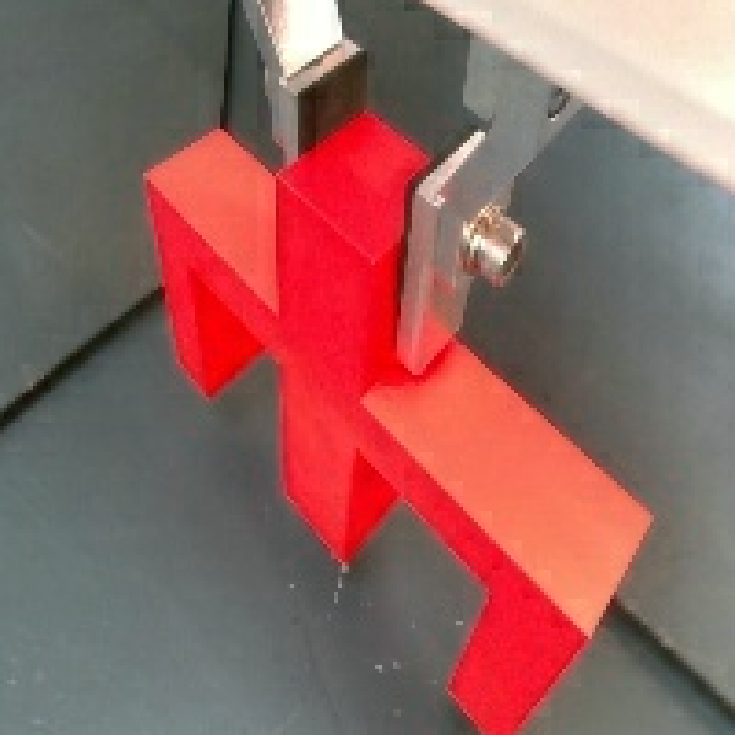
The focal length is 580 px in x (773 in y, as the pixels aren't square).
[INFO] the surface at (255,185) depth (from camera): 18.9 cm
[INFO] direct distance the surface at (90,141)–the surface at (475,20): 23.2 cm
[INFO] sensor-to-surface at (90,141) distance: 25.9 cm
